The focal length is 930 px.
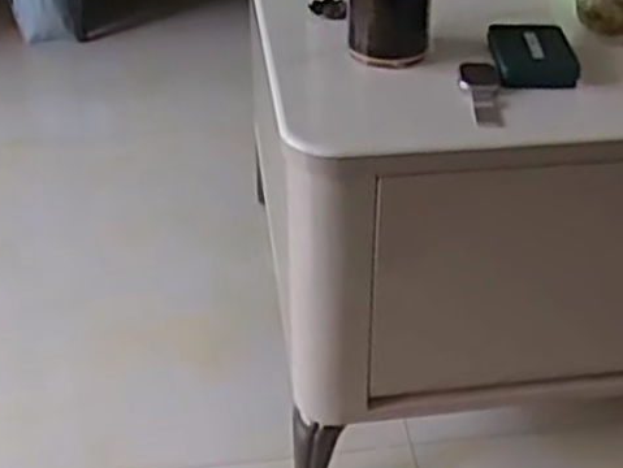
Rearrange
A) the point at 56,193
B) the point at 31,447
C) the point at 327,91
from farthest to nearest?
the point at 56,193, the point at 31,447, the point at 327,91

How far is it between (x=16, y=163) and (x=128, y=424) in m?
0.579

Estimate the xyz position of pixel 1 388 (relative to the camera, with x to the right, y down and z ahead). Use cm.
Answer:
(-45.7, 22.8, 140.8)

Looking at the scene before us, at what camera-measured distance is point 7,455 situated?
131.8 centimetres

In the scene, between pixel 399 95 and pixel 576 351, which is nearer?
pixel 399 95

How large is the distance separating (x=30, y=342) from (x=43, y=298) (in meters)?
0.086

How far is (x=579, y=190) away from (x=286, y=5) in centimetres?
47.4

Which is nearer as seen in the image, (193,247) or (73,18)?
(193,247)

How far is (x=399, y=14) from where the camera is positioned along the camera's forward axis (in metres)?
0.894

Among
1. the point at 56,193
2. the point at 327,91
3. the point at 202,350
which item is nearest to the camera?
the point at 327,91

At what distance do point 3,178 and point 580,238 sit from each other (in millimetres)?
1003

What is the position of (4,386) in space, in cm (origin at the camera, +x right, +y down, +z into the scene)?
(-45.4, 22.6, 141.1)

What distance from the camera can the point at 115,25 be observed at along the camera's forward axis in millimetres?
2147

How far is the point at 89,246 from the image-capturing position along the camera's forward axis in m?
1.613

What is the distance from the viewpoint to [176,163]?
1.779 m

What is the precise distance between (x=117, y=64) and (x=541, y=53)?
148.7cm

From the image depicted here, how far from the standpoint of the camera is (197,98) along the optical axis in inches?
87.47

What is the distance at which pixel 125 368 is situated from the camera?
1.483 metres

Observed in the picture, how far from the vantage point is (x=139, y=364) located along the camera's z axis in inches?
58.80

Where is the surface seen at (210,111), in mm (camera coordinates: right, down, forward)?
(-241, -294, 2220)

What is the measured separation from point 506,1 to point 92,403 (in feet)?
2.758

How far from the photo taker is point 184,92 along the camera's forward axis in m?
2.218

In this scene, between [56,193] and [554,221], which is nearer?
[554,221]
